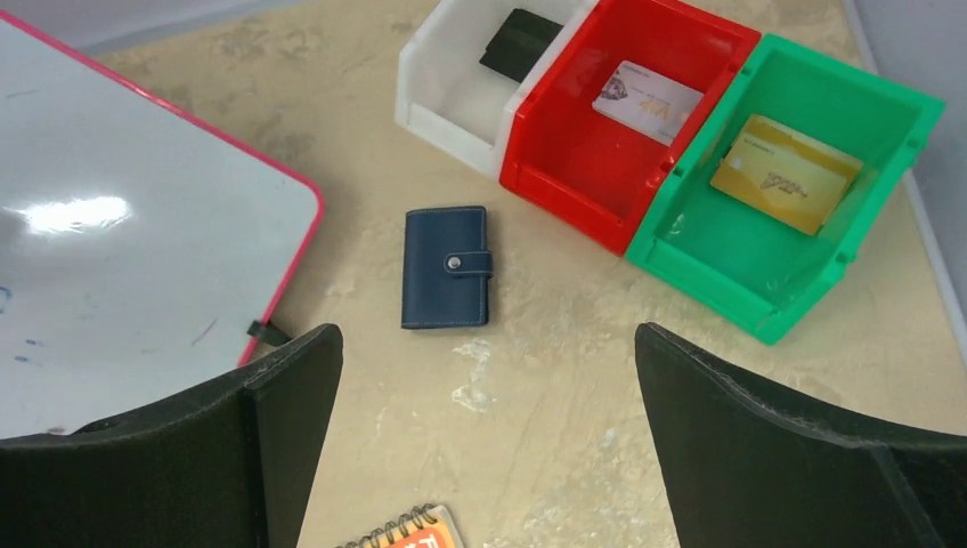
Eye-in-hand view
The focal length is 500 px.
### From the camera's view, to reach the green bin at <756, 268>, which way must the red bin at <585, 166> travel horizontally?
Right.

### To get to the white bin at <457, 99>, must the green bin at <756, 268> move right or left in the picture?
Left.

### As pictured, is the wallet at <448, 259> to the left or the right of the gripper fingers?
Left.

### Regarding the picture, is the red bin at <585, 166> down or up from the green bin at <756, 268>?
Up.

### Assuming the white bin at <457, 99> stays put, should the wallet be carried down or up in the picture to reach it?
Up.

